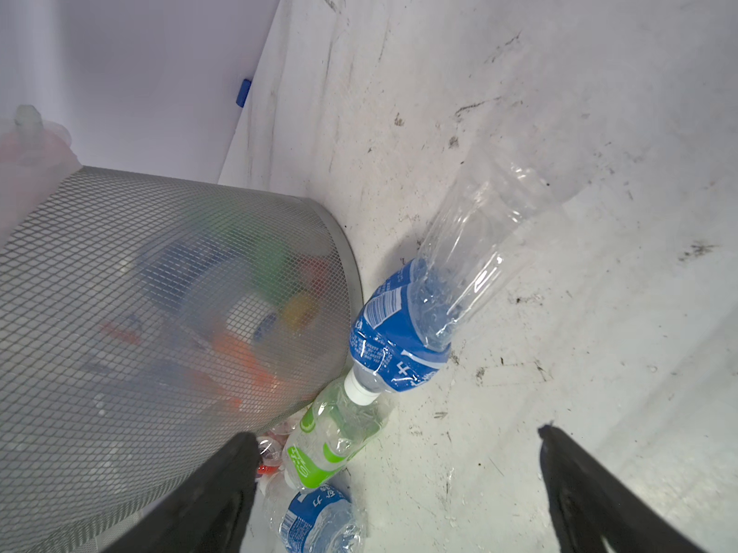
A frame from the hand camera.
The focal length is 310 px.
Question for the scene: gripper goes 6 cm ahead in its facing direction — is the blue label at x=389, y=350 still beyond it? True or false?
True.
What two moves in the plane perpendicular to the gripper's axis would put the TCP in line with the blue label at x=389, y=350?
0.2 cm left, then 5.2 cm down.
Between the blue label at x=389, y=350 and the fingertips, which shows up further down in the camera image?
The fingertips.
